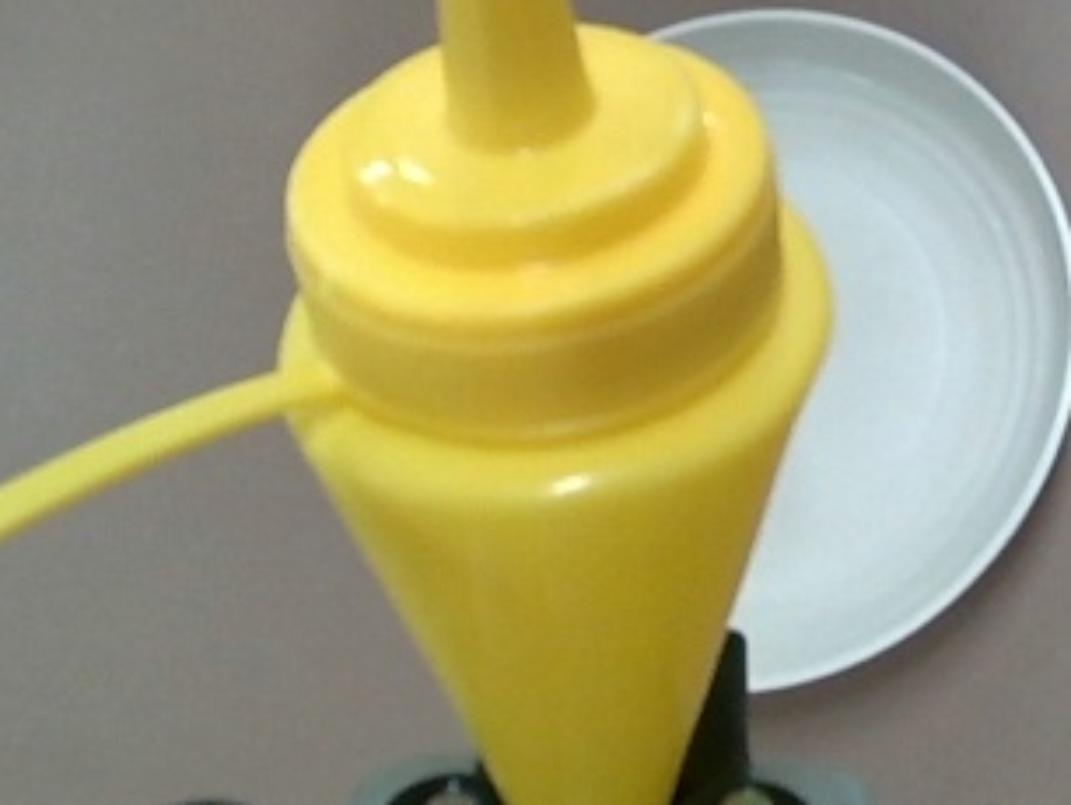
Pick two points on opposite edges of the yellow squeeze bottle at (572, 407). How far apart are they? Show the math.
Physical size ~ 3.9 cm
Edges: (286, 338), (780, 457)
Size in the image = sqrt((780 - 286)**2 + (457 - 338)**2) = 508 px
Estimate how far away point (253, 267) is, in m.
0.471
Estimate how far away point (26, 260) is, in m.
0.504
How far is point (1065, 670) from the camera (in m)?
0.348
